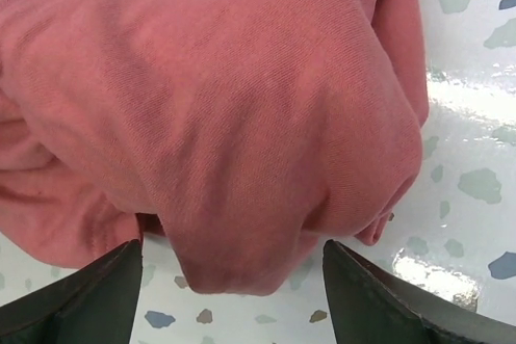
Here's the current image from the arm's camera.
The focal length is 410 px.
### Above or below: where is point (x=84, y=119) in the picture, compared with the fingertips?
Above.

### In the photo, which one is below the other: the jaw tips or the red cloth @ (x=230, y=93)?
The jaw tips.

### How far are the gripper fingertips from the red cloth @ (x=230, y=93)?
0.058 m.

